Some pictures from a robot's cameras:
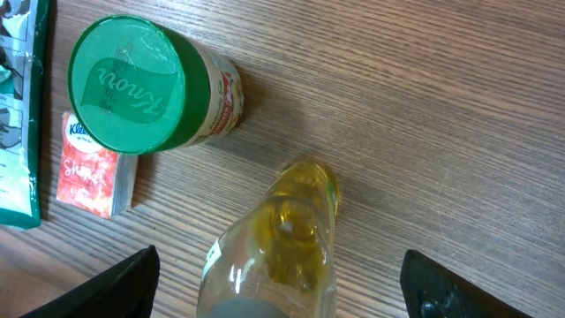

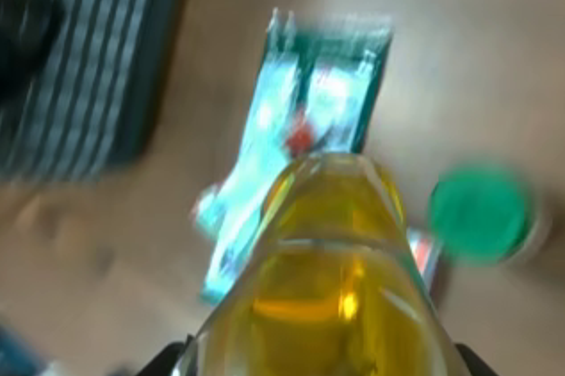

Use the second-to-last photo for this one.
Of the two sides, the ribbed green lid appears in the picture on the left.
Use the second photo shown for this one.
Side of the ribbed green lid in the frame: right.
